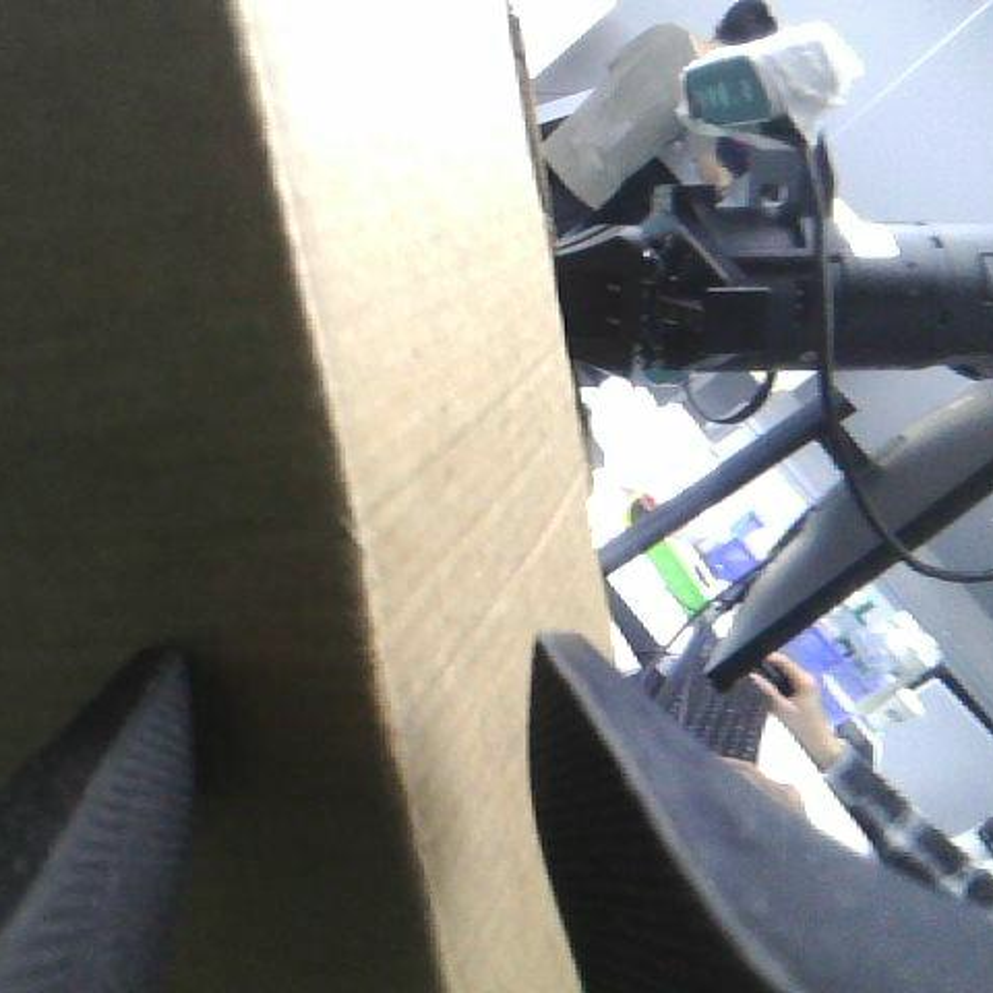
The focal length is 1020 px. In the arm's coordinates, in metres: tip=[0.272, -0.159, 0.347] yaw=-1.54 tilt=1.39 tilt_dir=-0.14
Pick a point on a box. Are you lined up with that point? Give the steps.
Box: at (7, 311)
Spot straight below the gripper: (363, 714)
Error right in the image ≈ -0.057 m
Error up in the image ≈ 0.021 m
Image right, in the arm's axes = (cos(yaw), sin(yaw)) = (cos(-1.54), sin(-1.54)) = (0.031, -1.000)
Image up, in the arm's axes = (-sin(yaw), cos(yaw)) = (1.000, 0.031)
Move = error right × image right + error up × image up = -0.057 × (0.031, -1.000) + 0.021 × (1.000, 0.031) = (0.019, 0.058) m
New position = tip + move = (0.272, -0.159) + (0.019, 0.058) = (0.291, -0.101) m
Length of the move = √(0.019² + 0.058²) = 0.061 m
Lined up (within 0.02 m)? 0.061 ≥ 0.02, so no
